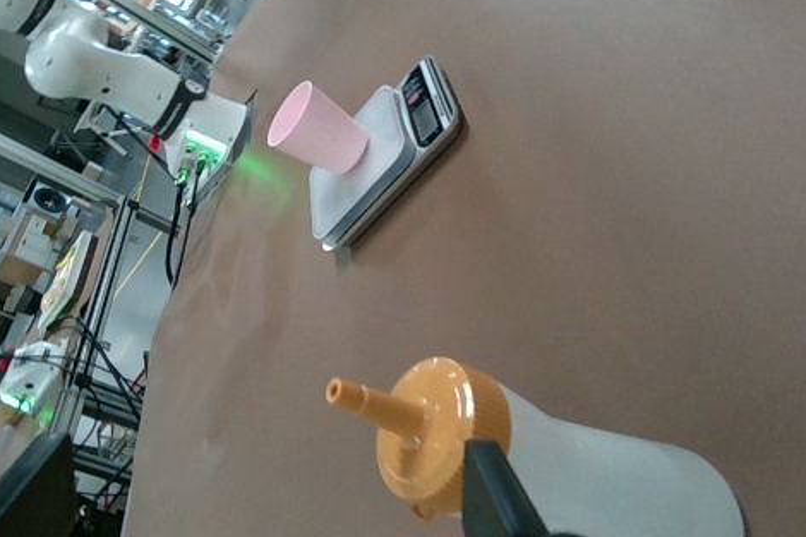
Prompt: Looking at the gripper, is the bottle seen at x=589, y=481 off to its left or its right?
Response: Right.

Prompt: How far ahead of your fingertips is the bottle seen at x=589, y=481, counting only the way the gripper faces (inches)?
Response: About 4.0 inches.

